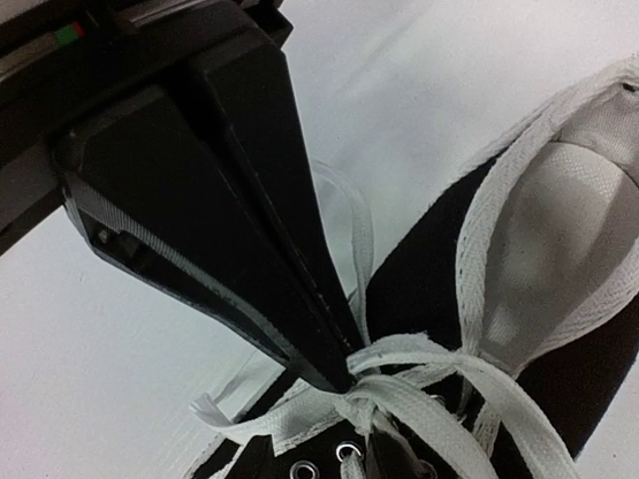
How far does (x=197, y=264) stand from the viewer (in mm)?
65

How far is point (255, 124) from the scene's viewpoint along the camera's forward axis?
0.070 m

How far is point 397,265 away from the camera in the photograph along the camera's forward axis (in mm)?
107

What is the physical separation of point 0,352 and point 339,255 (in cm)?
27.1

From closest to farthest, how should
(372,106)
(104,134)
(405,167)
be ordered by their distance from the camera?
(104,134) → (405,167) → (372,106)

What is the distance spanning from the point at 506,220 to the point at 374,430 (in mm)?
73

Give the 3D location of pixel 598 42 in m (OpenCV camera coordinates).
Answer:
(0.159, -0.115, 0.169)

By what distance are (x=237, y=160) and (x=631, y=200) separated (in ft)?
0.379

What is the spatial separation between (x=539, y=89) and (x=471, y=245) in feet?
0.449

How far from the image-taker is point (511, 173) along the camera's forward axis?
85 mm

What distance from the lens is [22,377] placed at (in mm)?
209

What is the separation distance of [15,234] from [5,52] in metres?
0.049

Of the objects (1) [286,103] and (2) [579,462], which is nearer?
(1) [286,103]

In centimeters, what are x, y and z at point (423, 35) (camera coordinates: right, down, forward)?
(6.1, -12.1, 20.7)

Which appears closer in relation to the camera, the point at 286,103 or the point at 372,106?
the point at 286,103

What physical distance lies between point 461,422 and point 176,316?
0.148m

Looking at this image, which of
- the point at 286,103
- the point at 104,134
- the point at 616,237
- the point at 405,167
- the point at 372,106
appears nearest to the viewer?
the point at 104,134

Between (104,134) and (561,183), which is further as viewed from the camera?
(561,183)

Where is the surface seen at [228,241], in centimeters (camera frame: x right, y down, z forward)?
(-1.6, 0.0, 6.8)

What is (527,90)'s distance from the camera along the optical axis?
0.172 meters

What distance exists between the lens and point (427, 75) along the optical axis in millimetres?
194

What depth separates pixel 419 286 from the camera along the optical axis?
100mm

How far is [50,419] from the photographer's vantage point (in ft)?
0.616
